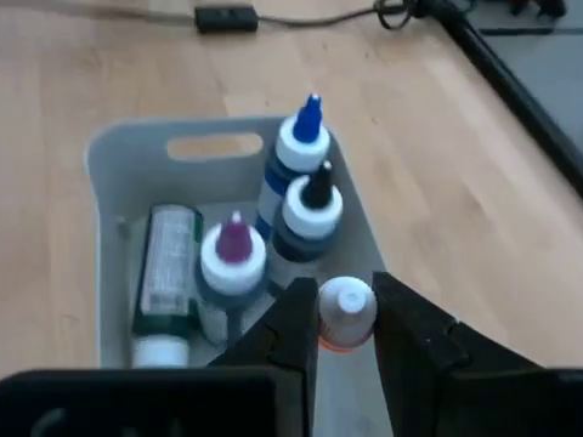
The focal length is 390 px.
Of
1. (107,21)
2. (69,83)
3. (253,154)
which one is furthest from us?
(107,21)

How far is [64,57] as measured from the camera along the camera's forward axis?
34.2 cm

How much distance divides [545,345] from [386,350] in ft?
0.850

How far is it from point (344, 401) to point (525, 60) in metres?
2.394

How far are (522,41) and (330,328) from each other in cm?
262.3

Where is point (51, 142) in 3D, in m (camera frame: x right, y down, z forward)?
(-0.176, -0.056, 0.295)

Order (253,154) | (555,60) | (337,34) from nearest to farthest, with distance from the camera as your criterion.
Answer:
(253,154) < (337,34) < (555,60)

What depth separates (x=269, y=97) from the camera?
1.181 feet

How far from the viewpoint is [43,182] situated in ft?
0.906

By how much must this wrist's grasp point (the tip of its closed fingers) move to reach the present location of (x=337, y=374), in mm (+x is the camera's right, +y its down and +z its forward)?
(13, 76, 130)

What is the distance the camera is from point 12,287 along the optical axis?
237 mm

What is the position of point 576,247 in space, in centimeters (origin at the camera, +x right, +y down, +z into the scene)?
(24.8, 2.5, 33.1)

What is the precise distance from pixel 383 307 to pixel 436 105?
1.191 ft

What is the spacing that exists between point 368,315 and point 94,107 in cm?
30.3

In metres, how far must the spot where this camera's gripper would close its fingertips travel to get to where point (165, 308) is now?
0.131

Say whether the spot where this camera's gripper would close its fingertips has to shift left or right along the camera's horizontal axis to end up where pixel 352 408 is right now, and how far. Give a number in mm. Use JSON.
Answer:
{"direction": "right", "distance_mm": 21}

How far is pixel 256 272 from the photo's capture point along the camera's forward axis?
0.559 ft

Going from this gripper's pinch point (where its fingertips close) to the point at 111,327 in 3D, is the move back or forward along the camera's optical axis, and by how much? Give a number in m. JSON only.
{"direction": "forward", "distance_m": 0.098}

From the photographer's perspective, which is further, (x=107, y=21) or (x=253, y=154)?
(x=107, y=21)

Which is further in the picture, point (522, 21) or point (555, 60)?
point (522, 21)

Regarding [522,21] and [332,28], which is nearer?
[332,28]

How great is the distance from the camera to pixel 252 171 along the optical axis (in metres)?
0.262

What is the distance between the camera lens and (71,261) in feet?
0.822

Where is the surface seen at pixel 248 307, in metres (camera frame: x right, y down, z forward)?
(-0.020, 0.042, 0.185)

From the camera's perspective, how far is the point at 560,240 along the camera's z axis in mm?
331

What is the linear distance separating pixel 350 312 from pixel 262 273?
0.082 m

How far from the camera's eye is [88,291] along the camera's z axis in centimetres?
24.3
